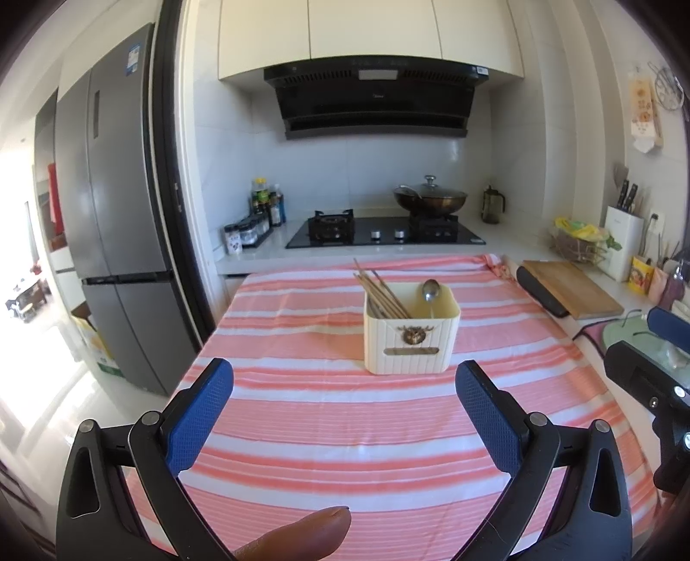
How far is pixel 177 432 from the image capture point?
2.41 inches

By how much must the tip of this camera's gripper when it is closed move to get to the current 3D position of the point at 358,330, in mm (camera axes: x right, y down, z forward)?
(36, 64, 456)

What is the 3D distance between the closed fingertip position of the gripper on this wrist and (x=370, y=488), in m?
0.270

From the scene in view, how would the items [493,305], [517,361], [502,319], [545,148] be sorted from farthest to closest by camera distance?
1. [545,148]
2. [493,305]
3. [502,319]
4. [517,361]

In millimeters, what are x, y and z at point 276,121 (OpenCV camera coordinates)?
(-341, -845, 1154)

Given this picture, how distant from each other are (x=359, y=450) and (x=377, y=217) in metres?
1.154

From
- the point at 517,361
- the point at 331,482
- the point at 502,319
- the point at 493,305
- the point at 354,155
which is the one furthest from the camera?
the point at 354,155

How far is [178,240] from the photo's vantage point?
772mm

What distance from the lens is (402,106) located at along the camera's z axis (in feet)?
3.191

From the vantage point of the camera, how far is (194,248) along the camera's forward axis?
2.604 ft

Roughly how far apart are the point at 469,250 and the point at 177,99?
1.099 metres

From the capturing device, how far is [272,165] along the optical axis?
1257 mm

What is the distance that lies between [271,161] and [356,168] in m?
0.444

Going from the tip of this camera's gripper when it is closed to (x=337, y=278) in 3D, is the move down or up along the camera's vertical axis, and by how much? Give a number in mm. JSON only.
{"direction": "up", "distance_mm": 57}

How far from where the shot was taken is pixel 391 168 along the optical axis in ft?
4.091

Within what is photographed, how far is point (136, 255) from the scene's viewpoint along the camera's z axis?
2.719 ft

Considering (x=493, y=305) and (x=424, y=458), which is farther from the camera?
(x=493, y=305)

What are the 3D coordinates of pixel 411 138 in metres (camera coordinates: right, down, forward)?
(0.346, -0.744, 1.168)

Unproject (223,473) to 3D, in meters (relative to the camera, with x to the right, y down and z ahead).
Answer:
(-0.171, 0.269, 0.284)

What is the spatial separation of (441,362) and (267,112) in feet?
4.488

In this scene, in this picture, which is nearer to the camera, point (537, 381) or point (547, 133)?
point (537, 381)

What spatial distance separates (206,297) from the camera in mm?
871

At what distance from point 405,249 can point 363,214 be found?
20.79 inches

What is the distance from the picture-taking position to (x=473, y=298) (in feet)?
2.179

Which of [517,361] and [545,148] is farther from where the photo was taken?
[545,148]

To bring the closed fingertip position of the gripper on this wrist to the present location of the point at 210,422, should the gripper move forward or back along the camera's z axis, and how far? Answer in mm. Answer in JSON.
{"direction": "back", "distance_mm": 47}

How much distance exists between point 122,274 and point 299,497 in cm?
114.8
